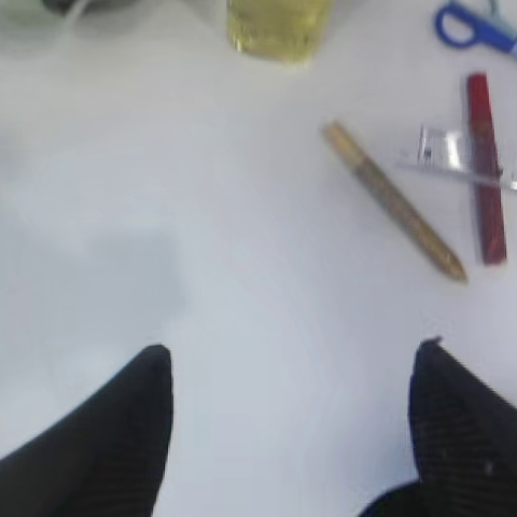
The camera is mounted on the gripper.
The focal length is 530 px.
Query: What's the distance between the gripper's fingertips and the bottle at (274, 29)? Use cm.
Result: 24.6 cm
